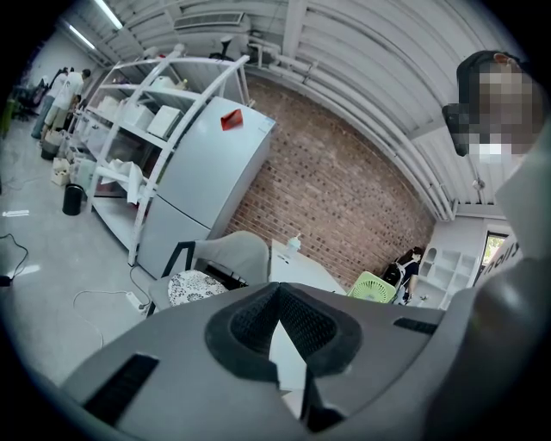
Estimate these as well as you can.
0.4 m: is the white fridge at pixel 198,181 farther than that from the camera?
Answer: Yes
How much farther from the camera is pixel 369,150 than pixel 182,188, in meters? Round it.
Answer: By about 0.7 m.
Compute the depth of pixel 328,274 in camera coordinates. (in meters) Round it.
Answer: About 1.1 m.
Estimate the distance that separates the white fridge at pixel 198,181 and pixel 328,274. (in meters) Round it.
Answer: My estimate is 1.3 m.
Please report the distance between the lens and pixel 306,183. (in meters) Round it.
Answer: I'd estimate 1.5 m.
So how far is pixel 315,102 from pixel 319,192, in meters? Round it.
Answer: The distance is about 1.3 m.
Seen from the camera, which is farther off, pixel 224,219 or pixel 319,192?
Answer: I'd go with pixel 319,192.
